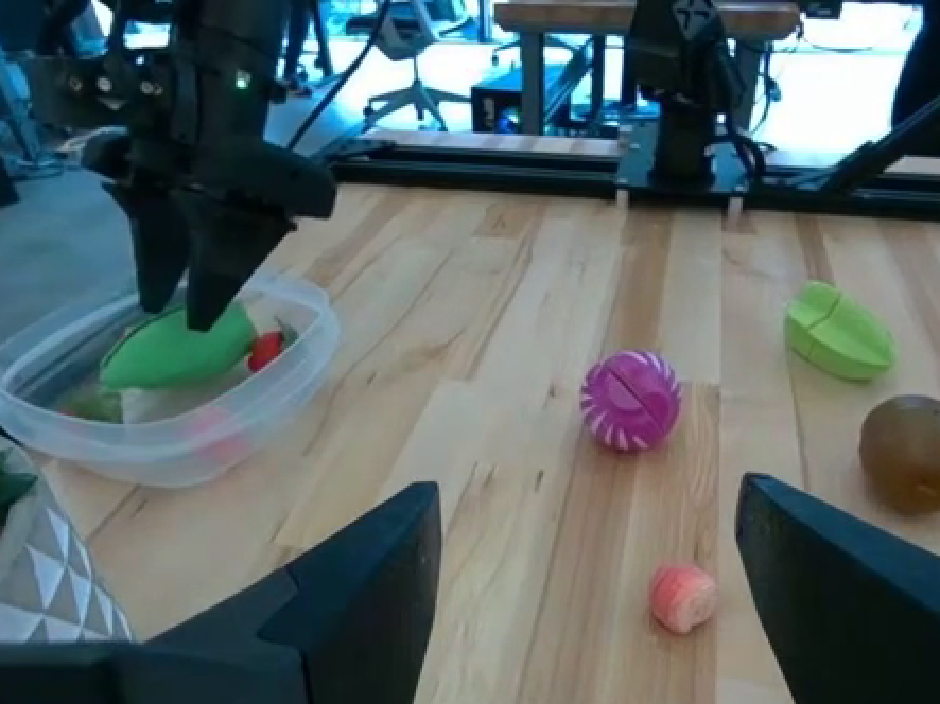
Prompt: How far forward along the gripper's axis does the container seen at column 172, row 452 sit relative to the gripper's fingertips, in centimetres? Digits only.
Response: 20.8

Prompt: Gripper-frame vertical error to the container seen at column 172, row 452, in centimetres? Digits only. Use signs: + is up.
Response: -8.9

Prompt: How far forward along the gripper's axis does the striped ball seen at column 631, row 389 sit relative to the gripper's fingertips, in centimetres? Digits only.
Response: 24.7

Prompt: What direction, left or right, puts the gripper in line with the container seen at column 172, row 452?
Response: left

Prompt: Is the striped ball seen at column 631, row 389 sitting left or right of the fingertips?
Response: right

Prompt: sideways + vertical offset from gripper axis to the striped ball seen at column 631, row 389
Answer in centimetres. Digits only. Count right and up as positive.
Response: 4.7, -6.9

